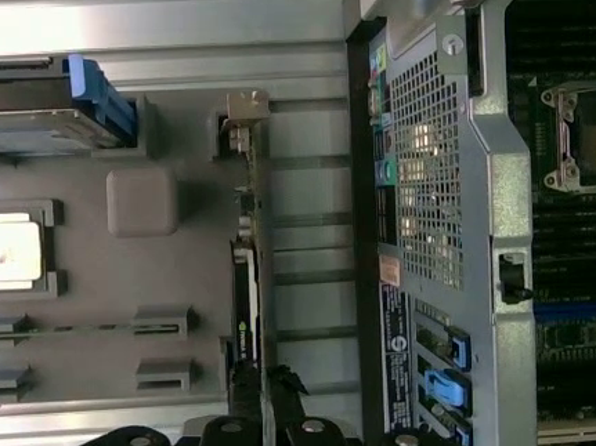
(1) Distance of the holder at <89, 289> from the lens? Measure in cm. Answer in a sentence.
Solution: Measured from the camera, the holder at <89, 289> is 35.6 centimetres away.
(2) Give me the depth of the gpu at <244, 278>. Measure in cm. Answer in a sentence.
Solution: The gpu at <244, 278> has a depth from the camera of 29.4 centimetres.
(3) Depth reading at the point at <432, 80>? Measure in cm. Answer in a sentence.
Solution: The depth of the point at <432, 80> is 26.9 centimetres.
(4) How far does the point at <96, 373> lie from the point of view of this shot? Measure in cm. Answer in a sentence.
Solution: The point at <96, 373> has a depth from the camera of 35.7 centimetres.
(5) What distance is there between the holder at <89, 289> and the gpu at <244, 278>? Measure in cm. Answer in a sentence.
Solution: The segment joining the holder at <89, 289> and the gpu at <244, 278> has a length of 12.8 centimetres.
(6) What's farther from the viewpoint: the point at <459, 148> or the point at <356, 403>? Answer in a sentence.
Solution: Between the point at <459, 148> and the point at <356, 403>, the one lying at greater depth is the point at <356, 403>.
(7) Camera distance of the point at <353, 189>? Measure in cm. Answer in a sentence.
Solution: The point at <353, 189> appears at a camera distance of 36.8 centimetres.
